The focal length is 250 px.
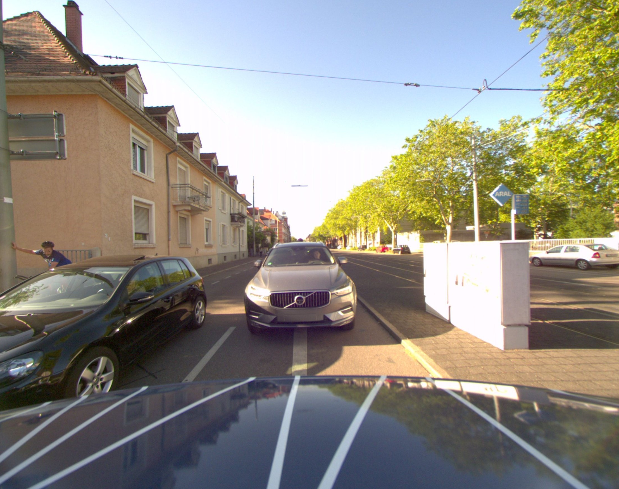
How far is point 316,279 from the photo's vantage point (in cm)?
453

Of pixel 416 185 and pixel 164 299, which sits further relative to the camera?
pixel 416 185

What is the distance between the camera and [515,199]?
80.7 feet

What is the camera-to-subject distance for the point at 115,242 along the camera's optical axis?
31.7 ft

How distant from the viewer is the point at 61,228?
8.82 metres

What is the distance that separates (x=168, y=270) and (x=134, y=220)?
29.3ft

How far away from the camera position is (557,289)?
8.10 metres

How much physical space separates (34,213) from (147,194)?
4009 millimetres

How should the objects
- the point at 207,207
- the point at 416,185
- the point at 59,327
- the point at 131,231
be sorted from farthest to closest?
the point at 416,185 > the point at 207,207 > the point at 131,231 > the point at 59,327

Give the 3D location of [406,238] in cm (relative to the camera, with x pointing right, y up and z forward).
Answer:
(1874, 116, 5053)

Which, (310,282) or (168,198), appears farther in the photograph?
(168,198)

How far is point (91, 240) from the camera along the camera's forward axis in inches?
350

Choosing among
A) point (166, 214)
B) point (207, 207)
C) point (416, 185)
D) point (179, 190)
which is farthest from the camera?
point (416, 185)

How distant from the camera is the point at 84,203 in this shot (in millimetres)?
8863

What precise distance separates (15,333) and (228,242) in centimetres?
2322

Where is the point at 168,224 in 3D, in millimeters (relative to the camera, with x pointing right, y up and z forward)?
(-7692, 1094, 13531)

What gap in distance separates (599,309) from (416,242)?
42.2m

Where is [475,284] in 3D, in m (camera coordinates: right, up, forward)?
(2.38, -0.58, 3.78)

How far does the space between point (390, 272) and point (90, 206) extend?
1336 cm

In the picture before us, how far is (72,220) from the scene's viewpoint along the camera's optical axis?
8.84 meters

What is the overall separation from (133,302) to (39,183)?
9.39 meters

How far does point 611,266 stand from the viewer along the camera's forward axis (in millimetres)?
14119

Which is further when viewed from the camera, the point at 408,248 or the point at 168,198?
the point at 408,248
